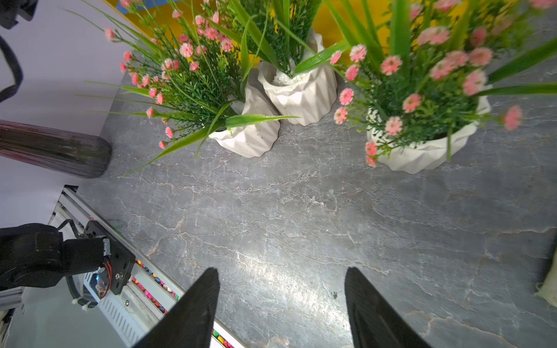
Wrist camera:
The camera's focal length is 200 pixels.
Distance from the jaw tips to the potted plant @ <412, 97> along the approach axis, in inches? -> Roughly 2.2 inches ahead of the tips.
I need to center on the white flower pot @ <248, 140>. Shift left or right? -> Left.
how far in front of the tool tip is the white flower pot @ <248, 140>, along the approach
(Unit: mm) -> About 188 millimeters.
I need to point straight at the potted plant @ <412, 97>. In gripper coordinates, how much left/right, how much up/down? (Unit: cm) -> To center the potted plant @ <412, 97> on the tool axis, the gripper moves 7.6 centimeters to the right and 7.2 centimeters up.
